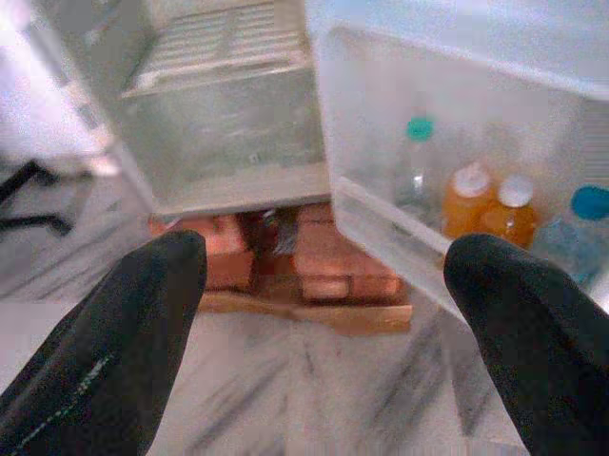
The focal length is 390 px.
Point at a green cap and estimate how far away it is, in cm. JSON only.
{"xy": [420, 130], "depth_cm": 46.6}
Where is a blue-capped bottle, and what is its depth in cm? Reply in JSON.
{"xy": [572, 241], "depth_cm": 40.7}
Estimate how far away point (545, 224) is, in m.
0.462
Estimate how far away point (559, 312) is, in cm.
6.3
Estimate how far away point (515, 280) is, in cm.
7.3
